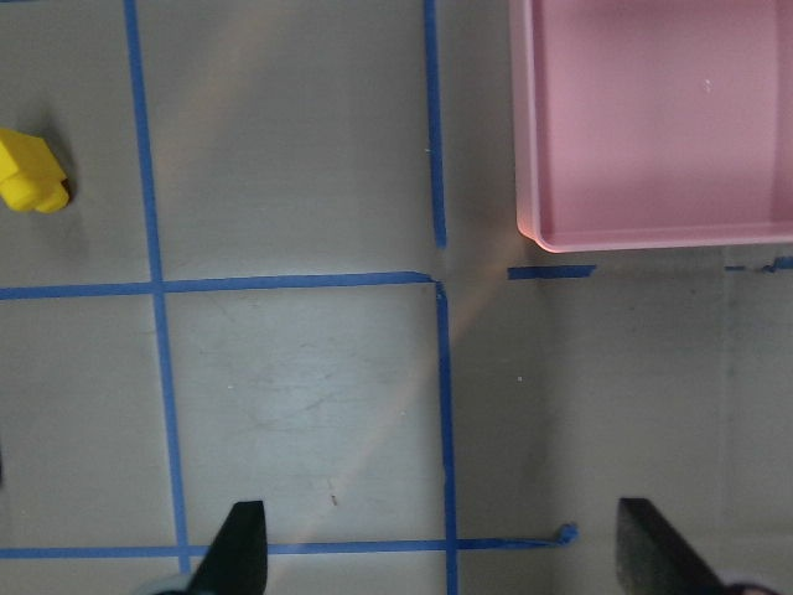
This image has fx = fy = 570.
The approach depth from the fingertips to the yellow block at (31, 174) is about 11.0 in.
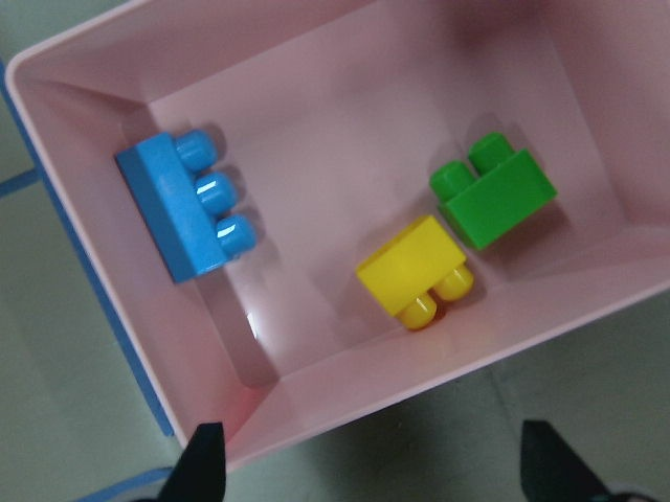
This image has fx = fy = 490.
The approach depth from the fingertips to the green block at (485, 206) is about 6.4 in.
